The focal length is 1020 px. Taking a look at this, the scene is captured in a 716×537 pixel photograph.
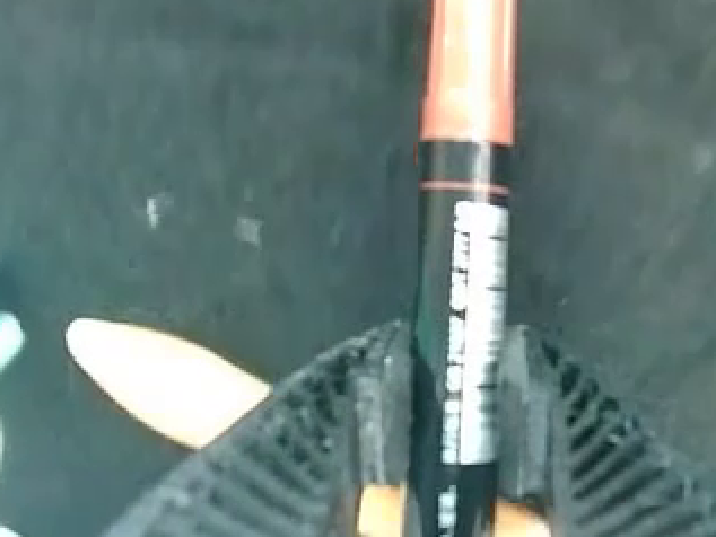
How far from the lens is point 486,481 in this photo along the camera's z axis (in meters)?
0.14

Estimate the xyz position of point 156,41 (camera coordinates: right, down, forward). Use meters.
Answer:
(-0.034, -0.039, 0.179)

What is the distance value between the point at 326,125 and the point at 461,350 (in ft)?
0.17

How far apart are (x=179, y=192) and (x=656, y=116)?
81 mm

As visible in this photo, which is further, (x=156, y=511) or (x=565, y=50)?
(x=565, y=50)

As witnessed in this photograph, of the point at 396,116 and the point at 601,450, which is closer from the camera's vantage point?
the point at 601,450

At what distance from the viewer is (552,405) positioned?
0.397 feet

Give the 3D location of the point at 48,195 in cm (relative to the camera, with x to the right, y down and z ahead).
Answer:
(-5.3, -1.3, 18.8)

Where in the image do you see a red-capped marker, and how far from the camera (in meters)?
(464,172), 0.137 meters

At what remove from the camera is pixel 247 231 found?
6.89 inches

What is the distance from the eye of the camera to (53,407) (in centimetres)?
19.3

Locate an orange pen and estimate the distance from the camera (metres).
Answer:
(473,46), 0.139 metres

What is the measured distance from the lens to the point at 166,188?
0.591 ft

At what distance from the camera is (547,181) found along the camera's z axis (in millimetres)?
157

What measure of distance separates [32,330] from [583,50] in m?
0.11

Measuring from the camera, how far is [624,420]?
4.58 inches

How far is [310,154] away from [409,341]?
4.4 cm

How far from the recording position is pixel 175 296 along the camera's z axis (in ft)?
0.60
